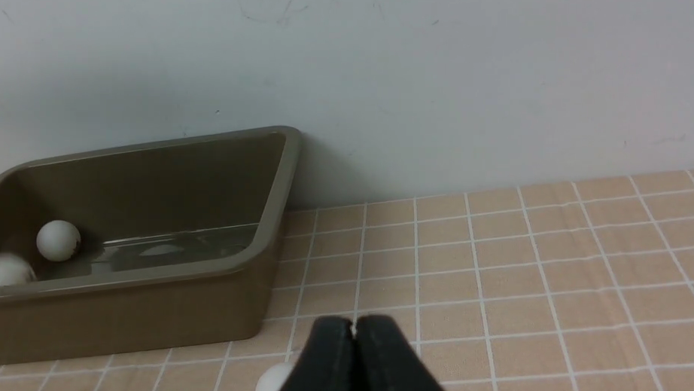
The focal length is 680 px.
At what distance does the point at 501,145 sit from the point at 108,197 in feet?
1.251

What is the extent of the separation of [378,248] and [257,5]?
0.234 metres

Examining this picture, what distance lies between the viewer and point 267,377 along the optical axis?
0.432 metres

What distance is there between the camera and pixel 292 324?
0.529 meters

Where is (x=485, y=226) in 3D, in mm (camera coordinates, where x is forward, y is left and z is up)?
(597, -120, -27)

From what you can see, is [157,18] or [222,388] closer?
[222,388]

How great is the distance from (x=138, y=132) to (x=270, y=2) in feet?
0.624

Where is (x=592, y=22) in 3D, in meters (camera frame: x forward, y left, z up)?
(0.563, -0.200, 0.141)

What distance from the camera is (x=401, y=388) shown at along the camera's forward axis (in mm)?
89

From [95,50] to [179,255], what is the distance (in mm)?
203

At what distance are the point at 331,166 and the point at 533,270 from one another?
0.721ft

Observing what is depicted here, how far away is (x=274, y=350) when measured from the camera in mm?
506

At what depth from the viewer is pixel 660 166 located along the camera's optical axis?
624 mm

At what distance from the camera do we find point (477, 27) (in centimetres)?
57.4

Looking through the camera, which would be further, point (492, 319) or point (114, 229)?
point (114, 229)

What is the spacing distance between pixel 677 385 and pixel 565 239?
0.165m

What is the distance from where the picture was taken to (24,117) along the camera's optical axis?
2.185ft

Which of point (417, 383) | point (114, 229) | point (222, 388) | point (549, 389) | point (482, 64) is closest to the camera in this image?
point (417, 383)

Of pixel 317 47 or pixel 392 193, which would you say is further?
pixel 392 193

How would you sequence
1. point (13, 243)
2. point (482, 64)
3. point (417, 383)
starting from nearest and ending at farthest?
point (417, 383)
point (482, 64)
point (13, 243)

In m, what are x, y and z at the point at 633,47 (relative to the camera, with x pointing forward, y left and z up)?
(0.570, -0.236, 0.122)

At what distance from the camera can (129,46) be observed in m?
0.615

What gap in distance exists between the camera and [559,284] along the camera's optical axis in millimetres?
515
